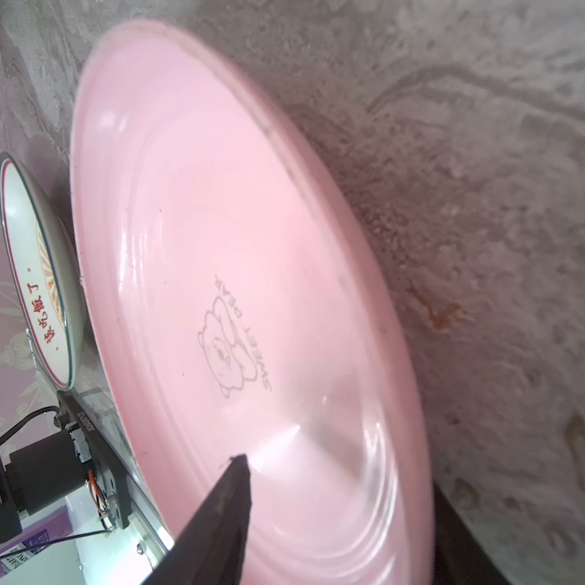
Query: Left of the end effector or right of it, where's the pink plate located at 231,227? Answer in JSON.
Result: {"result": "left"}
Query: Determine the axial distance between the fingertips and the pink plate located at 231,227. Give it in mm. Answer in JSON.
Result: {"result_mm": 44}
